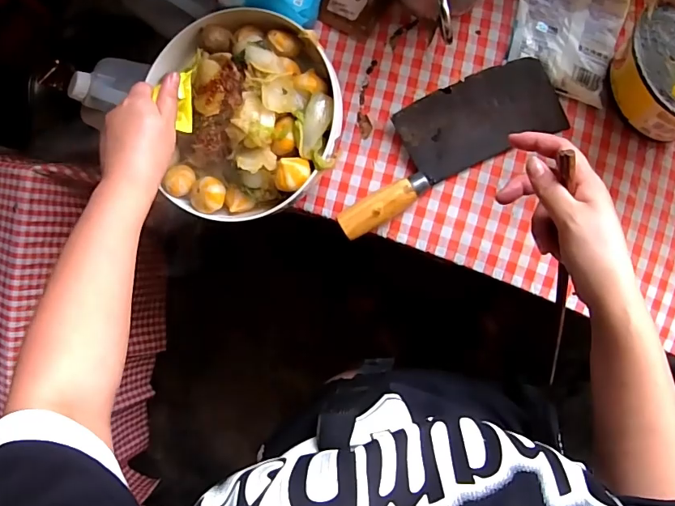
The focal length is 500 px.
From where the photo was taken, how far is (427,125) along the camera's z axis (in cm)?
49.6

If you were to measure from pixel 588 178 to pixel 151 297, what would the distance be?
112.6 centimetres

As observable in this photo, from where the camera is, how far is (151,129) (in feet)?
1.29

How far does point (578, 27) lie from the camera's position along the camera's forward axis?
436mm

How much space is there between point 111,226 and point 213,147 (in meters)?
0.16

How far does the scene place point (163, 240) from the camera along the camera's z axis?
129.0 centimetres

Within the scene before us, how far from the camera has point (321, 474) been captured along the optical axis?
9.26 inches

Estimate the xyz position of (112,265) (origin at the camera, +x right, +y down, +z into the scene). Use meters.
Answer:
(-0.167, 0.009, 0.345)

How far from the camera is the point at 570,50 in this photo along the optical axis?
0.44m

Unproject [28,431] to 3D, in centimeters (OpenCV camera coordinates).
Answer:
(-17.9, 10.7, 24.0)

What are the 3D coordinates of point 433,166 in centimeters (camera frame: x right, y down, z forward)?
(10.0, -8.7, 49.7)

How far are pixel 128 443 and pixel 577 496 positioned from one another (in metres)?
1.28

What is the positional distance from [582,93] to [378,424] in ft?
1.24

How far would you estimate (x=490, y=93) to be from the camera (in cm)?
47.6

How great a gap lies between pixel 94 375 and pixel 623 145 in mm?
533

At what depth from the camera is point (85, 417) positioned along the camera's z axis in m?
0.29

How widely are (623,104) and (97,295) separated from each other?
502 millimetres

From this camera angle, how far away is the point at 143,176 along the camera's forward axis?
38.3 cm
